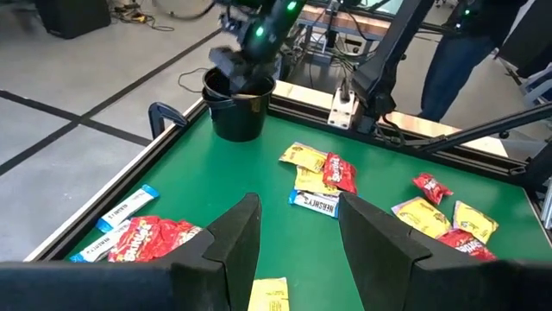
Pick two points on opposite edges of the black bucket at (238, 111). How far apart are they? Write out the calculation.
Real span ≈ 11.8 cm
Edge pixels: (206, 102), (266, 111)
Apparent span = √((266 − 206)² + (111 − 102)²) = 61 px
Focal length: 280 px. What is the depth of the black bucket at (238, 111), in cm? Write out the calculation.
Distance from the camera = focal length × real span / apparent span = 280 × 11.8 / 61 = 54.2 cm
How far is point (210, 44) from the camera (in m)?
3.156
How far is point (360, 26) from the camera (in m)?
1.477
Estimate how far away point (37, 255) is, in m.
0.355
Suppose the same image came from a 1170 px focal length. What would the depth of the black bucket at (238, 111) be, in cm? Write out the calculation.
Distance from the camera = focal length × real span / apparent span = 1170 × 11.8 / 61 = 226.3 cm
